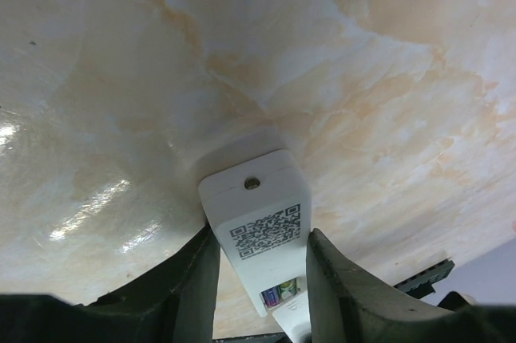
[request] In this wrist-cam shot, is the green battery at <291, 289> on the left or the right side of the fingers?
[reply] right
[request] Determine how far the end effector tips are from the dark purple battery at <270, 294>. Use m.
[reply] ~0.061 m
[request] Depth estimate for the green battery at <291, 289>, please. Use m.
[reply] ~0.201 m
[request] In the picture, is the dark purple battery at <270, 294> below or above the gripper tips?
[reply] below
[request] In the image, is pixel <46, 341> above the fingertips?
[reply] no
